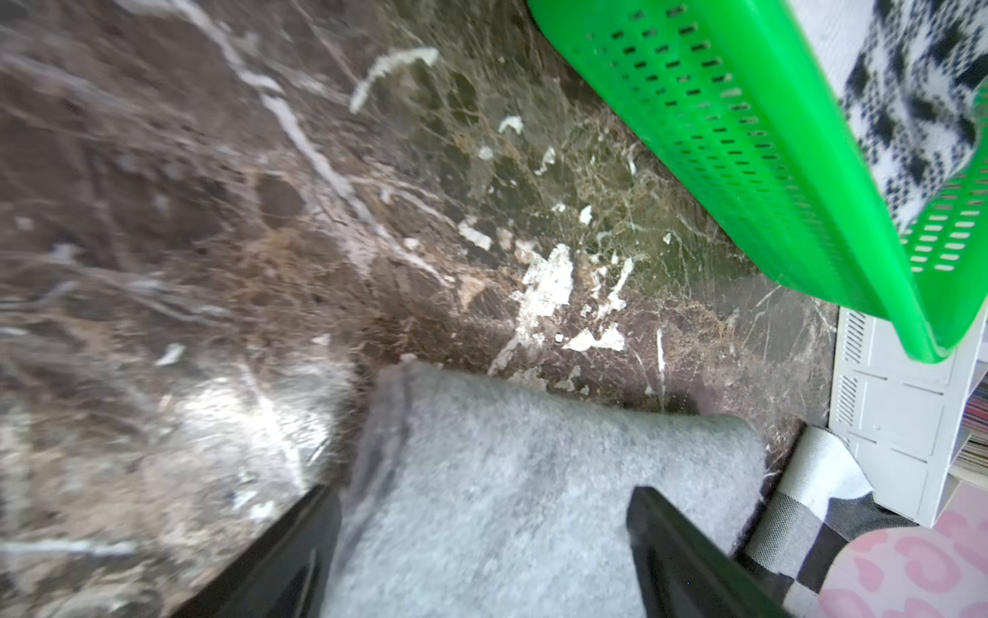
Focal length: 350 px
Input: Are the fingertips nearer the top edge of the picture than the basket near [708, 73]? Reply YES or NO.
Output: NO
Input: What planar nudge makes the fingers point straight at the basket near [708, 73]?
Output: 73 millimetres to the right, 101 millimetres up
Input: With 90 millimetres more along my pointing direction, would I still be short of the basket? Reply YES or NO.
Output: NO
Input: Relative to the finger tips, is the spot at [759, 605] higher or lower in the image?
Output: lower
